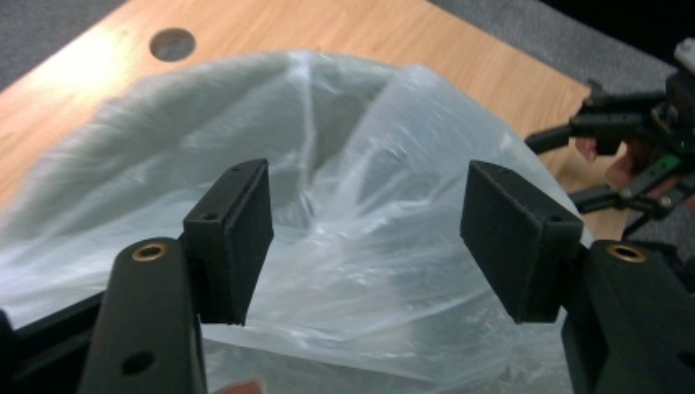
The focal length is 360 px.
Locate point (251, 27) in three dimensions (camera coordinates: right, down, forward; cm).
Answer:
(-11.2, -19.8, 41.3)

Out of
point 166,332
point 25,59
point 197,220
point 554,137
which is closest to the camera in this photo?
point 166,332

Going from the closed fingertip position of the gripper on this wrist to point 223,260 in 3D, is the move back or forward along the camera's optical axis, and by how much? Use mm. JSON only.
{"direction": "back", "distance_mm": 32}

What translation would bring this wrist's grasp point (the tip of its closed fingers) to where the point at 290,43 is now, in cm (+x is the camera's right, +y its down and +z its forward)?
(-7.0, -17.2, 30.1)

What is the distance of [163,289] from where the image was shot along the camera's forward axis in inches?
2.47

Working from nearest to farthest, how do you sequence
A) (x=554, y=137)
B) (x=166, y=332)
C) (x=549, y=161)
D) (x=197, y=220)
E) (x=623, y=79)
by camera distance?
(x=166, y=332), (x=197, y=220), (x=554, y=137), (x=549, y=161), (x=623, y=79)

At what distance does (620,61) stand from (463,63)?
1260mm

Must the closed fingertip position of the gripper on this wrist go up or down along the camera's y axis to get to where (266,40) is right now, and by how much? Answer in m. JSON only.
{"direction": "up", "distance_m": 0.176}

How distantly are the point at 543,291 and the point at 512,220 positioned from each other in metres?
0.017

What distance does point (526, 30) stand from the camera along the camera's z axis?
4.258 feet

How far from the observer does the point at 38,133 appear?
0.340 m

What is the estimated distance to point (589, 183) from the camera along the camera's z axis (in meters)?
0.373

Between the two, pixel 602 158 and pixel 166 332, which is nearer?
pixel 166 332

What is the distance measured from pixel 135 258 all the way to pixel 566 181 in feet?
1.335

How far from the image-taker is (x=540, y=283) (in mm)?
79

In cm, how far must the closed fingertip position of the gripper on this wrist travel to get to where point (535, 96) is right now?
38.6

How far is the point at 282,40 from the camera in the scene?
0.410 m

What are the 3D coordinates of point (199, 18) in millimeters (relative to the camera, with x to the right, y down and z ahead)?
(-172, -207, 411)

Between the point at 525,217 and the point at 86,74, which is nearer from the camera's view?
the point at 525,217

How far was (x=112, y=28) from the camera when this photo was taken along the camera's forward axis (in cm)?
39.5

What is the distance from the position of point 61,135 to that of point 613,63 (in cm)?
161.2

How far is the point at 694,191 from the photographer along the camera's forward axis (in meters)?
0.251

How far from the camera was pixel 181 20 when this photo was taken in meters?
0.408

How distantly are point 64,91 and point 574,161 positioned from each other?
1.766ft

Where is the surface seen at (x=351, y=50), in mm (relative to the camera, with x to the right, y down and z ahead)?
(5, -171, 413)

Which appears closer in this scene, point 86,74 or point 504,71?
point 86,74

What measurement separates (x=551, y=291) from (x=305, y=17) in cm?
43.1
